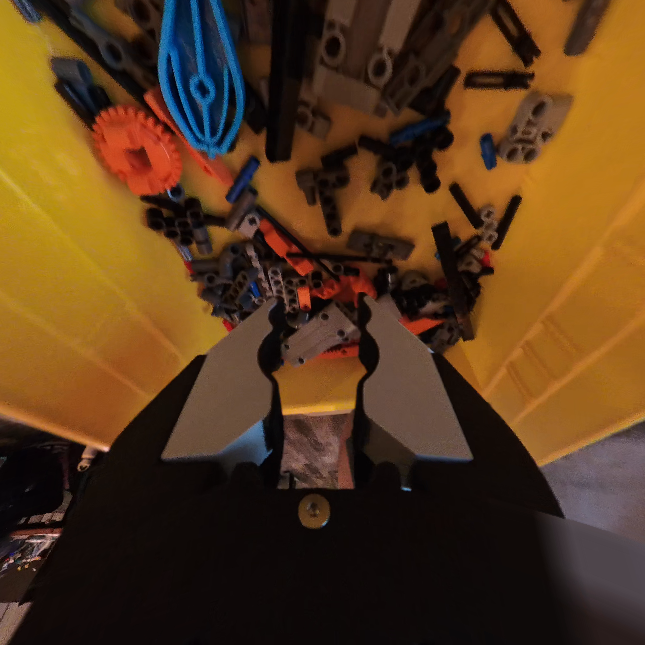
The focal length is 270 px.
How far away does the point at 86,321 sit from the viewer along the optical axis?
0.10 metres

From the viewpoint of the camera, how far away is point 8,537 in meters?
1.83

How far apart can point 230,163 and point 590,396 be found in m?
0.19

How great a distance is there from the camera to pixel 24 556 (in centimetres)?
208.3

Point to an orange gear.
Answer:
[136,155]

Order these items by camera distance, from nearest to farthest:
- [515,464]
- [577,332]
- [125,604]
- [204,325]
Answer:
[125,604], [515,464], [577,332], [204,325]

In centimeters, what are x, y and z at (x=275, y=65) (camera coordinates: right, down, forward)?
(-1.5, -8.5, 8.9)

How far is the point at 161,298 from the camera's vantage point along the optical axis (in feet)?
0.46

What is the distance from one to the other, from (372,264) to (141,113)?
0.12m

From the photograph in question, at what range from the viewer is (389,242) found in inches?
5.91

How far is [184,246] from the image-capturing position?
0.14 metres

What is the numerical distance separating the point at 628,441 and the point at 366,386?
0.40 meters

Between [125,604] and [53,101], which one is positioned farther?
[53,101]

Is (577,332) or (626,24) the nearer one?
(626,24)

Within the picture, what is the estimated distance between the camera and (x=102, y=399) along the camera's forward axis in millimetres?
107

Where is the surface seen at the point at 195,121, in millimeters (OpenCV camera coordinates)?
(-46, -72, 97)

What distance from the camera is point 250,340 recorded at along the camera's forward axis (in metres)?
0.10

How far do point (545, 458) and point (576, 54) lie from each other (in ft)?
0.61
